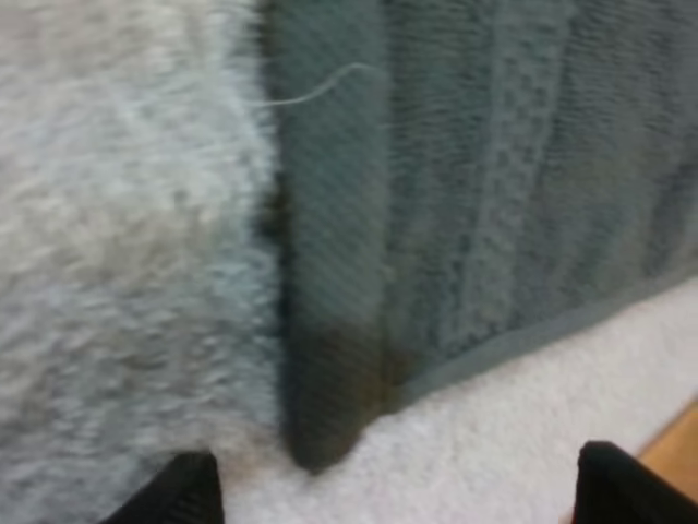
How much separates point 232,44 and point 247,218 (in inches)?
0.94

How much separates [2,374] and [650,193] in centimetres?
17.7

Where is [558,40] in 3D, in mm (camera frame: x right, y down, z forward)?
(40, -48, 138)

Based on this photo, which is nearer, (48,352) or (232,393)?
(48,352)

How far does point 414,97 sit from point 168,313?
5.4 centimetres

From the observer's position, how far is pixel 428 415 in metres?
0.15

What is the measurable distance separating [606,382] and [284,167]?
0.17 meters

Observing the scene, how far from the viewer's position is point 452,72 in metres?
0.12

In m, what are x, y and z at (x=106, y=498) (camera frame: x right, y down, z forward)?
(-0.036, 0.032, 0.094)

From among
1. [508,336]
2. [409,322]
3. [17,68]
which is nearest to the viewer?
[17,68]

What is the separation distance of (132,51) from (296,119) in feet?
0.08

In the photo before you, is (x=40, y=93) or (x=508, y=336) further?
(x=508, y=336)

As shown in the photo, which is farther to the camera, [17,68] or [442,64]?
[442,64]

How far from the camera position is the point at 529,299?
16.6 centimetres

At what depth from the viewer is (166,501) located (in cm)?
8.3

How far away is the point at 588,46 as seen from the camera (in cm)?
14.6

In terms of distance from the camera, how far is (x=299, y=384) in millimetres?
114

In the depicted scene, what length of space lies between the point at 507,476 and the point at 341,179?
12.3cm

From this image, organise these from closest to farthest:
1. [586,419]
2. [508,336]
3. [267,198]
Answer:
[267,198] < [508,336] < [586,419]

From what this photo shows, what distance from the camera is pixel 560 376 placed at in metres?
0.20

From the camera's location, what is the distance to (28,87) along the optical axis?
2.79 inches

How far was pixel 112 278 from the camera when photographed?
84mm

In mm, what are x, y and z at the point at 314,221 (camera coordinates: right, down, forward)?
(-8, -8, 105)
